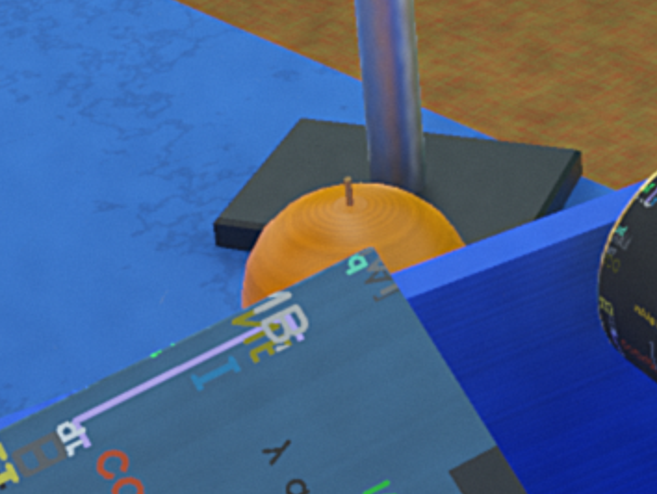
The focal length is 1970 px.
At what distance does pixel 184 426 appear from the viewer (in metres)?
0.382

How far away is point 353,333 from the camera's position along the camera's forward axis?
39.2 centimetres

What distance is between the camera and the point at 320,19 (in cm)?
281.9

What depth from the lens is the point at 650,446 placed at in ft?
2.070

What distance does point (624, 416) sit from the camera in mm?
619

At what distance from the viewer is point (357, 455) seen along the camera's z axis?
38.1 cm

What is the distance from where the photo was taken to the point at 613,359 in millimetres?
605

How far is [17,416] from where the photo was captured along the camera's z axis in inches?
20.59
